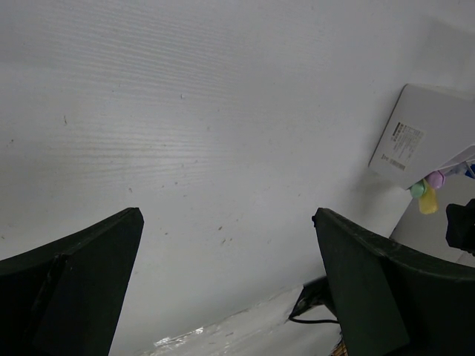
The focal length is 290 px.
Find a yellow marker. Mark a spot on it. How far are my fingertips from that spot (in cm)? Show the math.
Where the fingertips would meet: at (228, 213), depth ≈ 14.9 cm
Yellow marker: at (427, 202), depth ≈ 42.4 cm
Forward = object depth - fingertip depth = 42.4 - 14.9 = 27.5 cm
Right of the fingertips ≈ 28.3 cm
Down from the fingertips ≈ 1.3 cm
Distance = √(forward² + right² + down²) = √(27.5² + 28.3² + 1.3²) = 39.5 cm
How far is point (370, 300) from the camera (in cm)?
9.0
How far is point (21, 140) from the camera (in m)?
0.191
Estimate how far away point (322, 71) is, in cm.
31.2
